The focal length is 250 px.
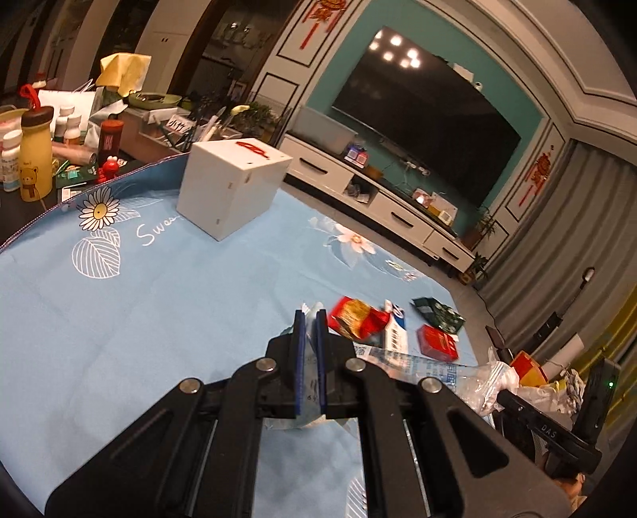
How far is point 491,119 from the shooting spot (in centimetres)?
149.0

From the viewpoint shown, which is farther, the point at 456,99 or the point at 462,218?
the point at 462,218

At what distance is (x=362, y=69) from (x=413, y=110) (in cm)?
54.1

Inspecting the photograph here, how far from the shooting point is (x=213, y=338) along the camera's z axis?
0.747 ft

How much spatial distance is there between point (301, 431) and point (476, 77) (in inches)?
101.81

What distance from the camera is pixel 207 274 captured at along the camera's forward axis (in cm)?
28.8

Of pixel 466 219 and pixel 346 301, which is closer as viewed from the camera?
pixel 346 301

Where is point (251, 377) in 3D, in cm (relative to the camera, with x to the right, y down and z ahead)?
(-1.8, 3.8, 6.9)

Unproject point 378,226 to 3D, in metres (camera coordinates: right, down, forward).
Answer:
(0.584, -0.250, 1.980)

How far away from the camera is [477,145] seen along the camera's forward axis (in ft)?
5.437

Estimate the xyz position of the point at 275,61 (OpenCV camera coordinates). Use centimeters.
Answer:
(-28.0, -166.2, 160.1)

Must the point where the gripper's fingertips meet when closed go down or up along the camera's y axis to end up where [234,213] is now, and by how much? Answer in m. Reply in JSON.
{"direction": "up", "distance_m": 0.096}

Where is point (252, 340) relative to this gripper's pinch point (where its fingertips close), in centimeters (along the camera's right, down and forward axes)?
(-6.1, 5.6, 11.9)

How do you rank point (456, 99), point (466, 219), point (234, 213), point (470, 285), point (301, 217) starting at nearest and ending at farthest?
point (234, 213), point (301, 217), point (456, 99), point (466, 219), point (470, 285)

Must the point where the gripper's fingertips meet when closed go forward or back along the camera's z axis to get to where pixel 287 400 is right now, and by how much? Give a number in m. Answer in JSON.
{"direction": "back", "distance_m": 0.065}

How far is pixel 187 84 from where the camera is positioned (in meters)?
2.002

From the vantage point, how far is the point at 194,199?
32.4 cm

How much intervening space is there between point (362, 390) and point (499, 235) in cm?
293.3

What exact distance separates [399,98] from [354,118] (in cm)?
43.1

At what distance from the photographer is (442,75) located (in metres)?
1.403

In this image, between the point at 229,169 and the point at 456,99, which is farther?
the point at 456,99

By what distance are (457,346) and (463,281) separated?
88.66 inches

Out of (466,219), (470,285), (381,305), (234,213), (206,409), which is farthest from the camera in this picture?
(470,285)

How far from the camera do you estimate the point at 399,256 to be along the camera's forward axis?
1.871m

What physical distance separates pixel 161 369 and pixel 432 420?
215mm

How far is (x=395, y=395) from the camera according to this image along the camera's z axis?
60 millimetres

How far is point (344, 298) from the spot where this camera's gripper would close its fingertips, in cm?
24.0
